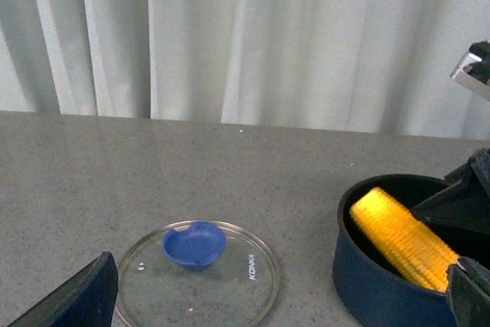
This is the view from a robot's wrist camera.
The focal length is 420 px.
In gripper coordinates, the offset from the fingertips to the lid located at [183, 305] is sixty-three millimetres to the left, two hundred twenty-seven millimetres down and two hundred three millimetres forward.
